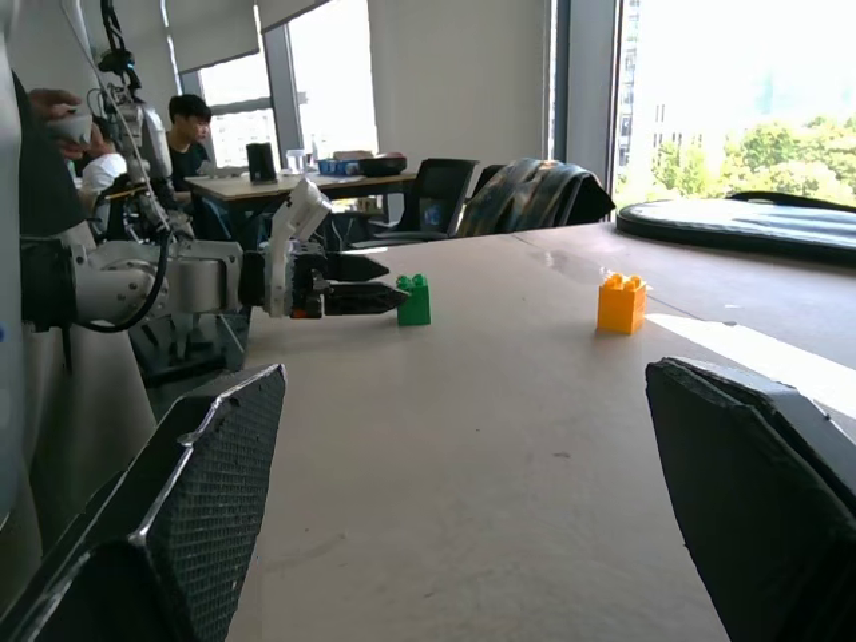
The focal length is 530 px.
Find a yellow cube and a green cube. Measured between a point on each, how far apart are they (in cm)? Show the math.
Yellow cube: pixel (622, 301), depth: about 41.7 cm
Green cube: pixel (415, 313), depth: about 47.3 cm
Difference in the image plane: about 16.4 cm
Depth difference = 47.3 - 41.7 = 5.6 cm
Total distance = sqrt(difference in the image plane^2 + depth difference^2) = sqrt(16.4^2 + 5.6^2) = 17.3 cm
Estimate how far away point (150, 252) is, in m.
0.426
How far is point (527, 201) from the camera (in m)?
1.000
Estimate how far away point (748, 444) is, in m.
0.069
